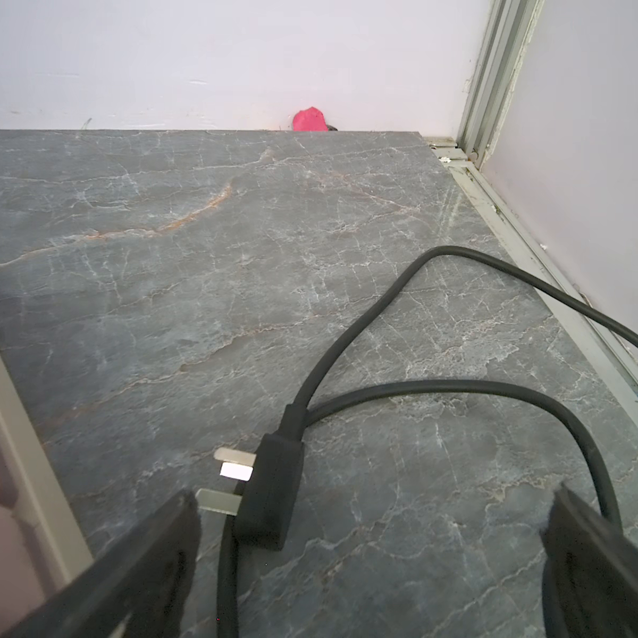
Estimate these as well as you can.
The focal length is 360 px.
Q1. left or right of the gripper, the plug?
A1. Left.

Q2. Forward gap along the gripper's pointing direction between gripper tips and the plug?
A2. 2.2 centimetres.

